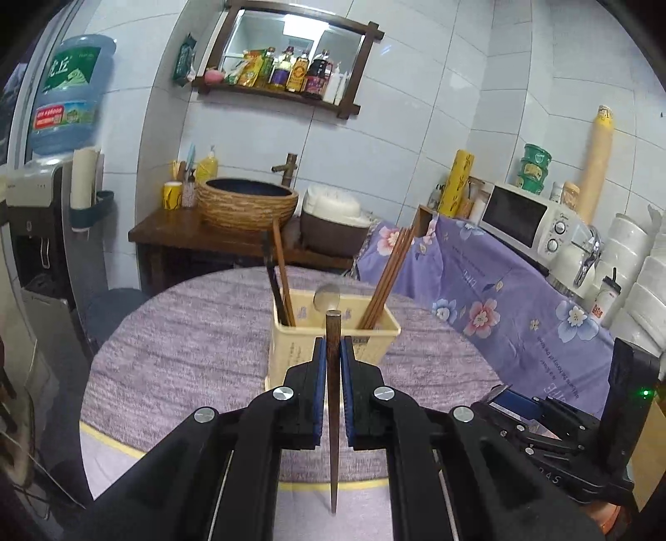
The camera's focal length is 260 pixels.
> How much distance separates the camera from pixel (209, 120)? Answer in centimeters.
Depth: 89.4 centimeters.
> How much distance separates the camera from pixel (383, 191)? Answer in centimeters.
Depth: 127.5 centimeters.
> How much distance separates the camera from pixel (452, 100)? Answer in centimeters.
Depth: 106.4 centimeters.
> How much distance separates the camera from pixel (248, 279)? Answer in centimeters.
Depth: 58.1 centimeters.
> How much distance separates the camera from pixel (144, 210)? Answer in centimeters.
Depth: 73.2 centimeters.
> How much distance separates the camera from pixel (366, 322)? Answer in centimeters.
Depth: 33.6 centimeters.
